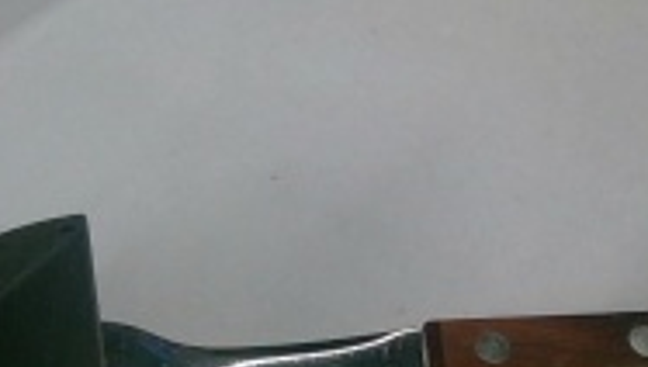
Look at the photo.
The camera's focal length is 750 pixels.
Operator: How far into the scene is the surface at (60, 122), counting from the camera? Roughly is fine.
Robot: 17 centimeters
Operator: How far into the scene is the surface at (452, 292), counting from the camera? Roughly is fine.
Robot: 14 centimeters
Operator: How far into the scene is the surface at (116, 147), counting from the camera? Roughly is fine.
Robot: 16 centimeters
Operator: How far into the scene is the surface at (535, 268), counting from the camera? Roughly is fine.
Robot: 14 centimeters
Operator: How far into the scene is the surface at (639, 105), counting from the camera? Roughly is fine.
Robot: 17 centimeters
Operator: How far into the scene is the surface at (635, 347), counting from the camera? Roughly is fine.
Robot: 12 centimeters
